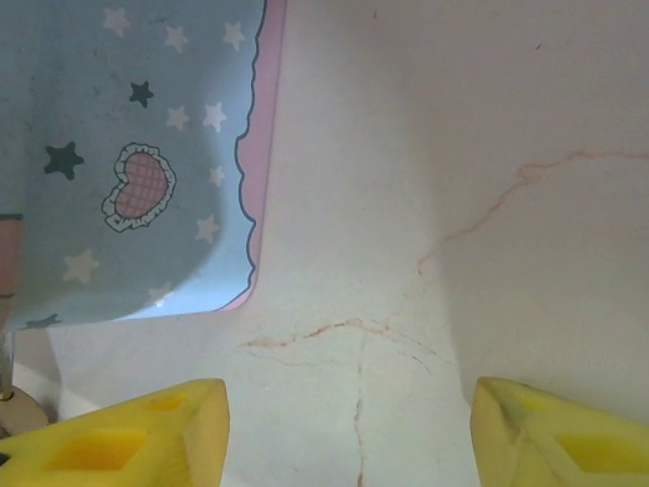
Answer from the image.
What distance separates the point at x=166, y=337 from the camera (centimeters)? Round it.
about 15 cm

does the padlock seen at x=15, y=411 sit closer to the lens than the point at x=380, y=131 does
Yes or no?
no

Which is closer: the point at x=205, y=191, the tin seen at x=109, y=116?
the tin seen at x=109, y=116

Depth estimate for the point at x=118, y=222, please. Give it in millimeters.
about 90 mm

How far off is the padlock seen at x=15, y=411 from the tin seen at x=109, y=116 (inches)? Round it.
about 6 in

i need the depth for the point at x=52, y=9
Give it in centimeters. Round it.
about 7 cm

